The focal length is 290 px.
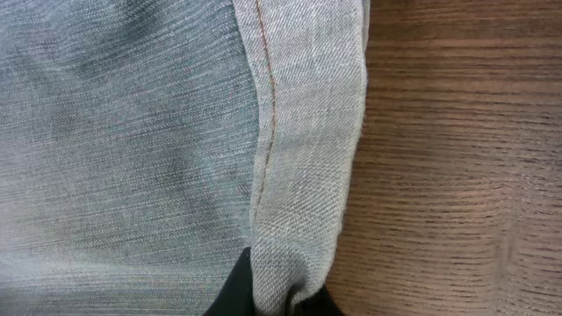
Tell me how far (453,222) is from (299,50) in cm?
8.1

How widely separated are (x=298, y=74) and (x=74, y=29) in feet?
0.309

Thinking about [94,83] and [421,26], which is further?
[94,83]

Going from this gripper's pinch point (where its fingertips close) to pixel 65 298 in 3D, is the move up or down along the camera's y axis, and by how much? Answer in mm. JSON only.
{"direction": "down", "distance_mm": 31}

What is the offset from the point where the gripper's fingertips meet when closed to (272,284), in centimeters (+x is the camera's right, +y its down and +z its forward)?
(-0.1, -0.1, -2.1)

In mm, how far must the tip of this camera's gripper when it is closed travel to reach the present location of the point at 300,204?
21

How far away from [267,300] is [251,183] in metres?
0.047

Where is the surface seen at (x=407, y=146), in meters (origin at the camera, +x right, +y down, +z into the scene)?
(0.045, -0.004, 0.099)

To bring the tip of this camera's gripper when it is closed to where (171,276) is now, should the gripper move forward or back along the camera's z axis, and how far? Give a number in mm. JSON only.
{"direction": "forward", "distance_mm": 26}

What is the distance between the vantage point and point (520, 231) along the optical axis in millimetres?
96

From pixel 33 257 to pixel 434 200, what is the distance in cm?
17.6

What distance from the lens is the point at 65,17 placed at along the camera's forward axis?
115mm

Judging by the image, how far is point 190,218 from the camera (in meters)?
0.116

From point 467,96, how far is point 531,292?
0.071m

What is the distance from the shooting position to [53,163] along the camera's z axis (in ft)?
0.404

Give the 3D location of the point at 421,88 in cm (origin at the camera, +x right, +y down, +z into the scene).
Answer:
(4.8, -2.3, 9.6)

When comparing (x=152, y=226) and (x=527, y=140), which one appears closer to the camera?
(x=527, y=140)

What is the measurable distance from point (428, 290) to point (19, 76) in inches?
7.31

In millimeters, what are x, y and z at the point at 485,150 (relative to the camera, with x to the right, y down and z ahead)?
(69, -2, 94)

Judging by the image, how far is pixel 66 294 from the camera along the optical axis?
13.2 cm

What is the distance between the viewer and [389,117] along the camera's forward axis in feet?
0.323

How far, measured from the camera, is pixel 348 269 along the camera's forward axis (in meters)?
0.107

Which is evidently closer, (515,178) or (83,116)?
(515,178)

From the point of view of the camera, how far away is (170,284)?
0.122 metres

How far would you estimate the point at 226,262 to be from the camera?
11.4cm
